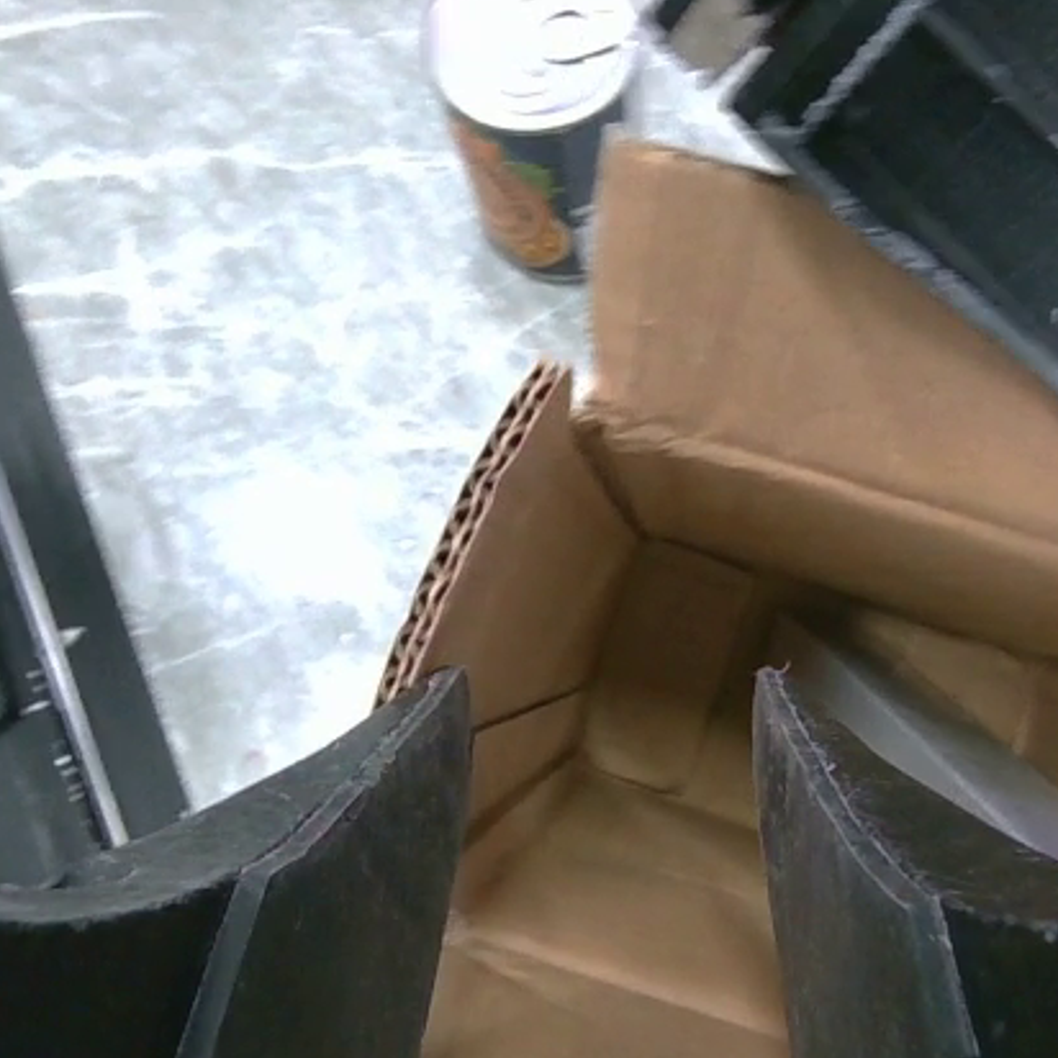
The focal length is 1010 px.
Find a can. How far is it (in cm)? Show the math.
Location: (535, 101)
Endpoints: (450, 119), (620, 119)
Apparent size = 620 − 450 = 170 px
Actual size ≈ 5.7 cm
Depth = focal length × actual size ÷ apparent size = 1010 × 5.7 ÷ 170 = 33.9 cm
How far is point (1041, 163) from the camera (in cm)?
13.0
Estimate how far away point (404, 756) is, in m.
0.110
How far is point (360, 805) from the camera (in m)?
0.095
